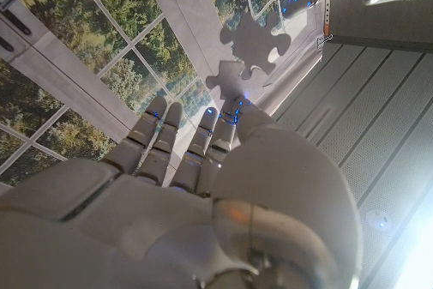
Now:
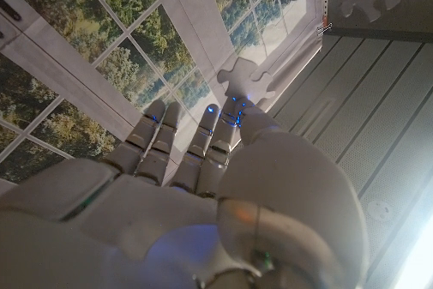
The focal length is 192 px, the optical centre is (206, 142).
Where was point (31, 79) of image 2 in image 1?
[38, 89]
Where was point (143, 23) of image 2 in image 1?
[147, 36]
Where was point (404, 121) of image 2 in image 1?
[404, 130]
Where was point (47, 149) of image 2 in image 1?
[51, 156]
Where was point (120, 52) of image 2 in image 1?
[124, 63]
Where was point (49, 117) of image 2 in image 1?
[54, 126]
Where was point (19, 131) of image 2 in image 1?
[25, 139]
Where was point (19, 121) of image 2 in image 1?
[25, 129]
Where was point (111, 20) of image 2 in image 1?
[116, 33]
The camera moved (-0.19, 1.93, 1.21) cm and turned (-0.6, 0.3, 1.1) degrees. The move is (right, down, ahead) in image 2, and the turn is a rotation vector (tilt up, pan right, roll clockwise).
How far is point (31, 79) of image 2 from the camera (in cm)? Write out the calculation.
In image 1: (38, 89)
Lens distortion: small, but non-square pixels can throw off triangulation
Depth ~ 41.4 cm
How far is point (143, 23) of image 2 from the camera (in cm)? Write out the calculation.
In image 1: (147, 36)
Lens distortion: small, but non-square pixels can throw off triangulation
Depth ~ 49.2 cm
